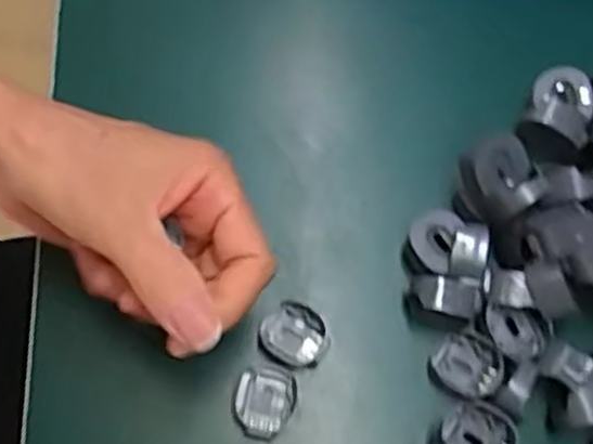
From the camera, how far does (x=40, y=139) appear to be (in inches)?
11.36

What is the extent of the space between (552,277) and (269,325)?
118mm

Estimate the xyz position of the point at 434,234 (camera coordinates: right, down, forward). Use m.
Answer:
(0.059, 0.005, 0.357)

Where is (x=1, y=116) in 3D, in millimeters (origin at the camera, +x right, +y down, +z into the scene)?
(-107, -38, 296)

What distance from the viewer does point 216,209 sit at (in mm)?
303

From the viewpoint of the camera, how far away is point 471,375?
1.157 ft

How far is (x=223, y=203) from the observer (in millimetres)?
302

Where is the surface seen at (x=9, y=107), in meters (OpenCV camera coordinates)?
(-0.105, -0.042, 0.299)

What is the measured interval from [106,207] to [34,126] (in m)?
0.042

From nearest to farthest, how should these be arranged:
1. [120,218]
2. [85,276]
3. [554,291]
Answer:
[120,218], [85,276], [554,291]

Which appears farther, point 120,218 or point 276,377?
point 276,377

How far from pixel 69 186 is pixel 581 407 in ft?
0.695

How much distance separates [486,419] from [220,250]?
0.413 ft

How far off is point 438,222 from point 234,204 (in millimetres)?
102

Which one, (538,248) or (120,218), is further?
(538,248)

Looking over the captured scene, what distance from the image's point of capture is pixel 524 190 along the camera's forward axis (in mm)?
339

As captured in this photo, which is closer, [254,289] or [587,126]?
[254,289]

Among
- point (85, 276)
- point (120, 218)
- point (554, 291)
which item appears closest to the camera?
point (120, 218)

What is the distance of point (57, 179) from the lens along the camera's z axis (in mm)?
284

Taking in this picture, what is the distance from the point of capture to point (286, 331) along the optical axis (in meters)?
0.355

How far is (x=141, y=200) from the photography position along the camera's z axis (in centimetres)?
28.7

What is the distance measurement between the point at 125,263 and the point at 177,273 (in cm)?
1.9

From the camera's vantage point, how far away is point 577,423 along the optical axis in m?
0.329
